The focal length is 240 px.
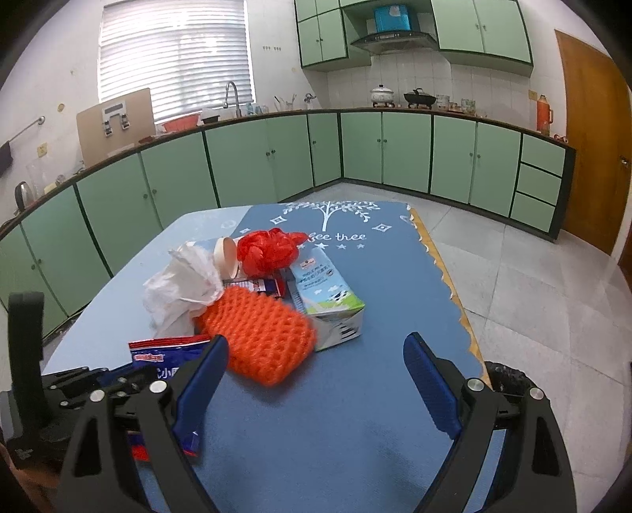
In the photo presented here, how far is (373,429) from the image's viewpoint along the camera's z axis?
0.462ft

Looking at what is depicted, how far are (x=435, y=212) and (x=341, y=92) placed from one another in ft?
6.343

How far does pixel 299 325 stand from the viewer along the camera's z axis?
184 mm

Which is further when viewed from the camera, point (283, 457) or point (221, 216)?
point (221, 216)

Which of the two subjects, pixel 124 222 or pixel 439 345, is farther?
pixel 124 222

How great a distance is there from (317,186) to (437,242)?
49.93 inches

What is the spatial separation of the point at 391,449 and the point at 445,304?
0.166m

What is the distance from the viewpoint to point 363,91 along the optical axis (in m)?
2.155

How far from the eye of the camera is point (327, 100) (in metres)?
2.461

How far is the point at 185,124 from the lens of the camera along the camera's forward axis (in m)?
1.150

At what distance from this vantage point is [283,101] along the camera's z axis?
2059 millimetres

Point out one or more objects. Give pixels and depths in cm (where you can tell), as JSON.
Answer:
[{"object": "milk carton", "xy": [328, 300], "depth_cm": 23.2}, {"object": "blue mat", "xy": [356, 395], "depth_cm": 16.6}, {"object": "paper cup", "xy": [226, 257], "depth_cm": 25.6}, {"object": "wooden door", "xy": [593, 138]}, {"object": "red mesh net", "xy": [269, 251]}]

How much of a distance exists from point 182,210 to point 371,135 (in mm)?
1686

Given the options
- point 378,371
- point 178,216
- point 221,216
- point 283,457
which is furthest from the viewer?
point 178,216

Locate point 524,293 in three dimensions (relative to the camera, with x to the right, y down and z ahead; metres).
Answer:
(1.028, 0.121, 0.867)

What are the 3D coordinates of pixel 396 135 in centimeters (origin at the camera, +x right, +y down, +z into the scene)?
(68.2, -113.7, 175.3)

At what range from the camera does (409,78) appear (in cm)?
174.0

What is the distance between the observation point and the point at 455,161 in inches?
59.99
